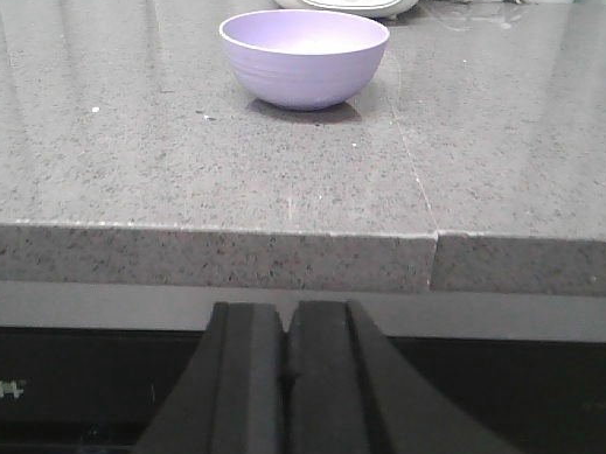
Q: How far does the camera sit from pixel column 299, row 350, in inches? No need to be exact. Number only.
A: 4
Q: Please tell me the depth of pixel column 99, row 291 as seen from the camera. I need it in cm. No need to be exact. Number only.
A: 35
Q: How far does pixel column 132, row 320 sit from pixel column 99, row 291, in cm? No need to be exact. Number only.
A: 3
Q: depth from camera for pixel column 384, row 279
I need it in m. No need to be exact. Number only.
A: 0.33
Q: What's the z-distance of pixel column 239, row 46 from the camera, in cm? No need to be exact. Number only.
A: 41
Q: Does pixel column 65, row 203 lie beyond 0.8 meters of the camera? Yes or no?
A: No.
